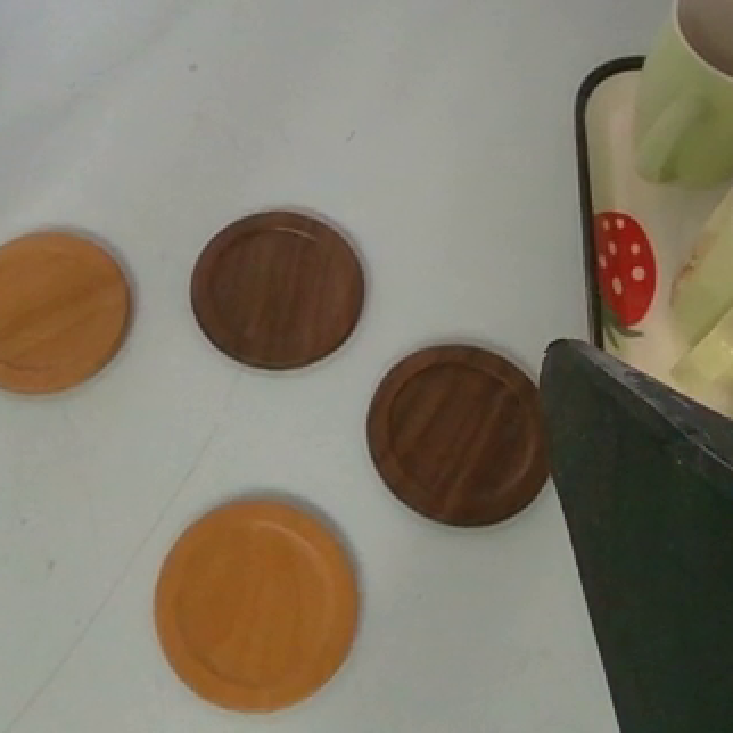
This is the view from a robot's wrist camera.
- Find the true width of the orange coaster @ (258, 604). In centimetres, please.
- About 9.0 cm
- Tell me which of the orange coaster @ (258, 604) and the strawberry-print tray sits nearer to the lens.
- The orange coaster
